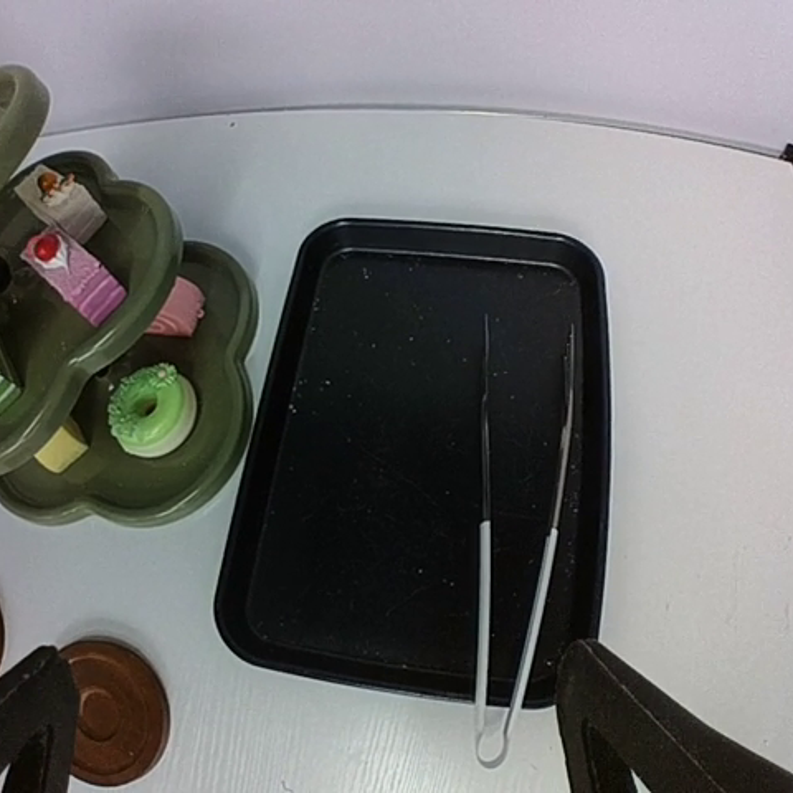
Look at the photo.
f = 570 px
### If both sat the same distance from one lamp, which of the black tray near column 349, row 585 or the green doughnut would cast the smaller shadow?
The green doughnut

### If the frame stays fixed, which way must the picture move to put the olive-green three-tier stand near column 70, row 362 in the centre, left or right?
Right

